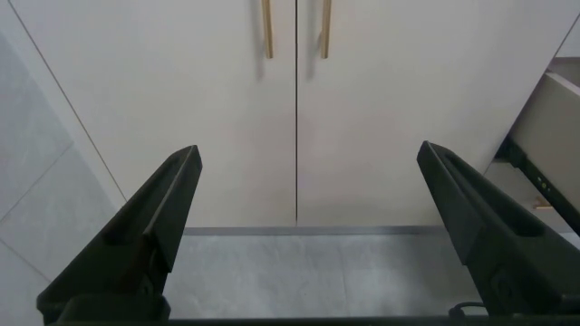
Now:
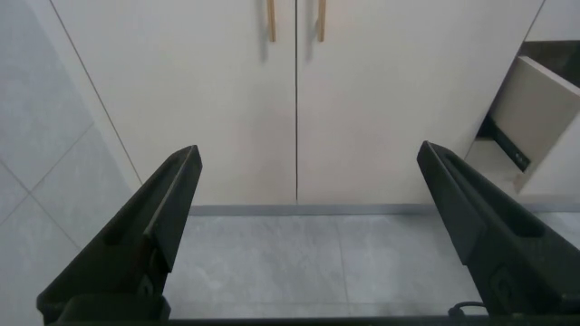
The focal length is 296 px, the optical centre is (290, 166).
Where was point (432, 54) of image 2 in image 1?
[450, 71]
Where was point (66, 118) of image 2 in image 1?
[38, 141]
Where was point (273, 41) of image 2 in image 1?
[270, 57]
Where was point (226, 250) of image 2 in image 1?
[220, 274]
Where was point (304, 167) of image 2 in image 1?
[305, 189]
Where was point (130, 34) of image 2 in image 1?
[108, 48]
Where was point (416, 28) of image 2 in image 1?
[433, 42]
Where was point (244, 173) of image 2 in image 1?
[239, 194]
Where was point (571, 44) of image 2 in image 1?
out of view
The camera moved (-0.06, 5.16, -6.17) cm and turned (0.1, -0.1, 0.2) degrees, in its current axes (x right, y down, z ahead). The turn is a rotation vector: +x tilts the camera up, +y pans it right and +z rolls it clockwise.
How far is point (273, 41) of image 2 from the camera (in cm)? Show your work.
Same point in image 1: (270, 57)
Lens distortion: small
Corrected for the turn = (270, 57) rotated by (-0.1, 0.1, -0.2) degrees = (270, 58)
Shift in y = 58 − 41 = 17 px
Pixels from centre = 58 − 166 = -108 px
Depth = (focal length × move down − pixels from centre × move ahead) ÷ shift = (296 × 5.16 − (-108) × (-6.17)) ÷ 17 = (1527.36 − 666.36) ÷ 17 = 861 ÷ 17 = 50.6 cm
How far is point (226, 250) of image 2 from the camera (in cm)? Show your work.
Same point in image 1: (220, 274)
Lens distortion: small
Corrected for the turn = (220, 274) rotated by (-0.1, 0.1, -0.2) degrees = (221, 275)
Shift in y = 275 − 250 = 25 px
Pixels from centre = 275 − 166 = 109 px
Depth = (focal length × move down − pixels from centre × move ahead) ÷ shift = (296 × 5.16 − 109 × (-6.17)) ÷ 25 = (1527.36 − (-672.53)) ÷ 25 = 2199.89 ÷ 25 = 88.0 cm
